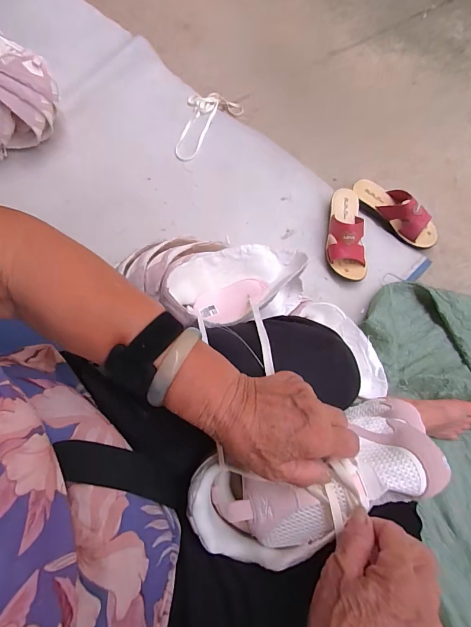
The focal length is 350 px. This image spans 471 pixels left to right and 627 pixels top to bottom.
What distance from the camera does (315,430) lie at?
0.826ft

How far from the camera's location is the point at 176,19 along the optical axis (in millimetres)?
1057

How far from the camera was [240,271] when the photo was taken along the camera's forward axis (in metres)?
0.523

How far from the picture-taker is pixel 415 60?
3.400 feet

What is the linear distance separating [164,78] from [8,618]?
113.9 centimetres

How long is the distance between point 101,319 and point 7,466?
102 mm

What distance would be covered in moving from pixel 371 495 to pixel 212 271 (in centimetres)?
34.7

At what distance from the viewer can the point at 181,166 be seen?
0.918 metres

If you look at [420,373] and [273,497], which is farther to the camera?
[420,373]

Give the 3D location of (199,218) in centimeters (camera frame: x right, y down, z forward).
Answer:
(-8.9, -23.4, 86.6)

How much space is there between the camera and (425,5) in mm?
1099

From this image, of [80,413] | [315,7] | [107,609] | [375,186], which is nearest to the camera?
[107,609]

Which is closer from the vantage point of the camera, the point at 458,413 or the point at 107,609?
the point at 107,609

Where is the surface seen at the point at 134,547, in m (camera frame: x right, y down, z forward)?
(-0.075, 0.173, 0.259)

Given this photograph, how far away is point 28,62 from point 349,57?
34.17 inches

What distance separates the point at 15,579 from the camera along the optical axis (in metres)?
0.164

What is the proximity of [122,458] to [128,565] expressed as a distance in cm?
7.2

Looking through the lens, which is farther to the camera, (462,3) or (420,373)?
(462,3)

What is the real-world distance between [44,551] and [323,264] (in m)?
0.726

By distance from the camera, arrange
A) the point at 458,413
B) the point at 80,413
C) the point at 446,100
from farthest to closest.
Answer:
the point at 446,100, the point at 458,413, the point at 80,413

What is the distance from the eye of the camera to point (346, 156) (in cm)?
90.8

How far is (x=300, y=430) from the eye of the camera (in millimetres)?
252

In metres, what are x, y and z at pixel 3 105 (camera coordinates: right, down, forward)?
(-0.533, -0.477, 0.804)
